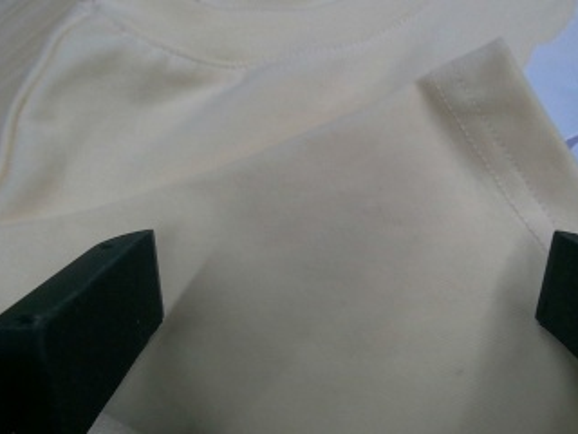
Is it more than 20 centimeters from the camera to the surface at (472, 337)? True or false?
false
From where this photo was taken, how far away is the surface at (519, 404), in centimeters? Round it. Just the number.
8
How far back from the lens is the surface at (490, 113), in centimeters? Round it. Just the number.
10
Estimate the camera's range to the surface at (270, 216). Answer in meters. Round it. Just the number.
0.10
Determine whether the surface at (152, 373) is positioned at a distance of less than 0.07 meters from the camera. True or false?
false
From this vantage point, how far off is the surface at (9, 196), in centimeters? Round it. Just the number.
11
